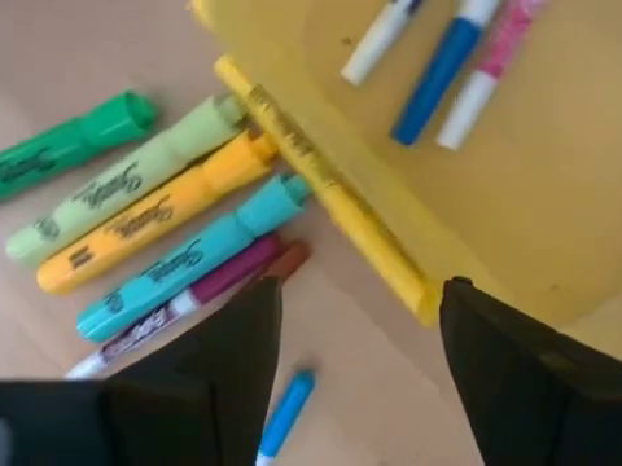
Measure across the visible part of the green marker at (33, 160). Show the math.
Actual size ≈ 1.8 cm
Endpoints: (24, 140), (43, 181)
Apparent size = √((43 - 24)² + (181 - 140)²) = 45 px
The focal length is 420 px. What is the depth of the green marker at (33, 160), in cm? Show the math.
Distance = focal length · actual size / apparent size = 420 · 1.8 / 45 = 16.8 cm
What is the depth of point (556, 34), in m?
0.161
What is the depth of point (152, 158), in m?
0.170
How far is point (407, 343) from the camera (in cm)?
19.7
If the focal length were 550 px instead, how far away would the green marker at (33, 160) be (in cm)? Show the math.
Distance = focal length · actual size / apparent size = 550 · 1.8 / 45 = 22.0 cm
